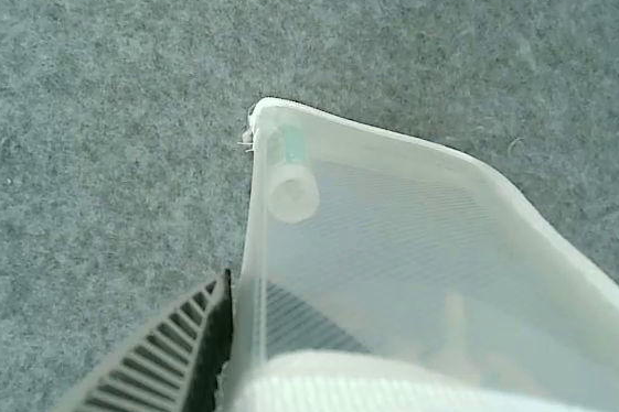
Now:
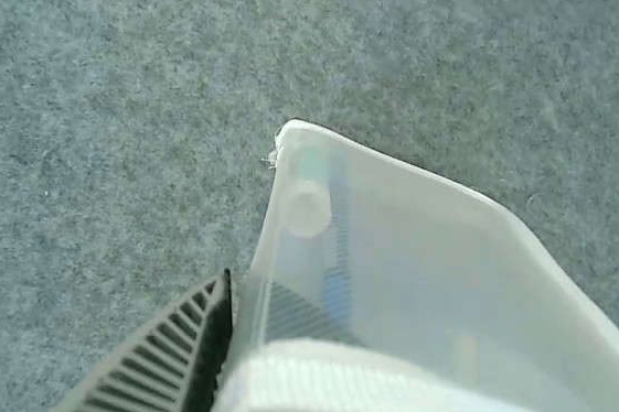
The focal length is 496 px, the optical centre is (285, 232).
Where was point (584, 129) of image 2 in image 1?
[564, 66]
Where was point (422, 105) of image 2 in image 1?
[389, 57]
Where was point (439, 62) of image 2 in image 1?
[404, 10]
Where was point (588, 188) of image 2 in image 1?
[573, 128]
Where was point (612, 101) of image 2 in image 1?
[593, 35]
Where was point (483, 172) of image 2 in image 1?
[460, 121]
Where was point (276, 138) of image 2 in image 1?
[239, 104]
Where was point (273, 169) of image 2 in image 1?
[239, 136]
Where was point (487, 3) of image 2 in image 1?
out of view
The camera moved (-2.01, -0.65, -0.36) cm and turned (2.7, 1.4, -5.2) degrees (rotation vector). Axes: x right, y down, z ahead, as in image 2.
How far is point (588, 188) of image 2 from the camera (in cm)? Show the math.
Match in image 1: (573, 128)
Lens distortion: small
With the camera's turn undone = (573, 128) rotated by (-2.7, -1.4, 5.2) degrees = (562, 179)
Parallax in x = 562 − 588 = -26 px
Pixels from centre = 562 − 285 = 277 px
Depth = (focal length × move right − pixels from centre × move ahead) ÷ parallax = (496 × (-2.01) − 277 × (-0.36)) ÷ (-26) = (-996.96 − (-99.72)) ÷ (-26) = -897.24 ÷ (-26) = 34.5 cm
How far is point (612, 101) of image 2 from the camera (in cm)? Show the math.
Match in image 1: (593, 35)
Lens distortion: small
With the camera's turn undone = (593, 35) rotated by (-2.7, -1.4, 5.2) degrees = (587, 91)
Parallax in x = 587 − 612 = -25 px
Pixels from centre = 587 − 285 = 302 px
Depth = (focal length × move right − pixels from centre × move ahead) ÷ parallax = (496 × (-2.01) − 302 × (-0.36)) ÷ (-25) = (-996.96 − (-108.72)) ÷ (-25) = -888.24 ÷ (-25) = 35.5 cm
